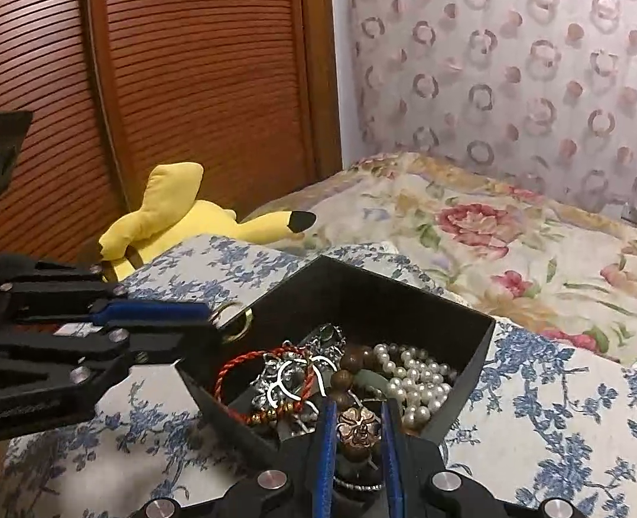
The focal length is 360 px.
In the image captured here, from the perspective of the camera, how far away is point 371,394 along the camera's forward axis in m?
0.195

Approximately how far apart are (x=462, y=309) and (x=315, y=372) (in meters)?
0.090

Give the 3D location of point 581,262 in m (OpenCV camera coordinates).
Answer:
(0.685, -0.019, 0.779)

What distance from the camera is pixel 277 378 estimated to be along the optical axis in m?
0.206

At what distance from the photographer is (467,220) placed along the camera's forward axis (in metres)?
1.007

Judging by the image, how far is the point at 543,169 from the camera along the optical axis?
1.622 meters

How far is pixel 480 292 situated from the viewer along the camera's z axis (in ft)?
2.289

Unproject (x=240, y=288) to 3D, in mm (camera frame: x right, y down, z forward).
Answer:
(-74, 26, 337)

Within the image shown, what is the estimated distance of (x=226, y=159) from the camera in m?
1.044

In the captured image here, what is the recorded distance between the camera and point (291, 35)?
1090mm

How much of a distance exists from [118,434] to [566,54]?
2045 mm

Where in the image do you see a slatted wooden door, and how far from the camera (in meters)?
[124, 69], 0.700 meters

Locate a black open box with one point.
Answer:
(470, 362)

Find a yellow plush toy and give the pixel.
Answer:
(171, 217)

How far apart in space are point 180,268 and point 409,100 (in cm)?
192.0

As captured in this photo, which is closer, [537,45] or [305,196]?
[305,196]

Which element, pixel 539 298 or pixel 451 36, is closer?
pixel 539 298

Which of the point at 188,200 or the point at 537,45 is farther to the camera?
the point at 537,45

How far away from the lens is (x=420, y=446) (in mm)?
87

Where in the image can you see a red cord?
(237,367)

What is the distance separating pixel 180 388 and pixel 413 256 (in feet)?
2.295
